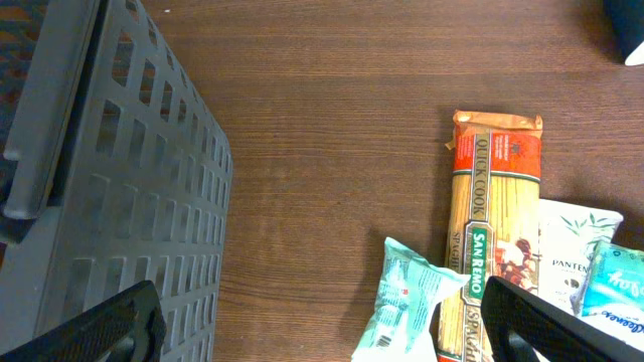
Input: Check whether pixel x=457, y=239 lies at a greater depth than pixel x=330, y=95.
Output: No.
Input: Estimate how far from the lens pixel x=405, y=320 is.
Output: 12 inches.
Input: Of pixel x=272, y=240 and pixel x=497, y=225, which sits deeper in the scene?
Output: Pixel x=272, y=240.
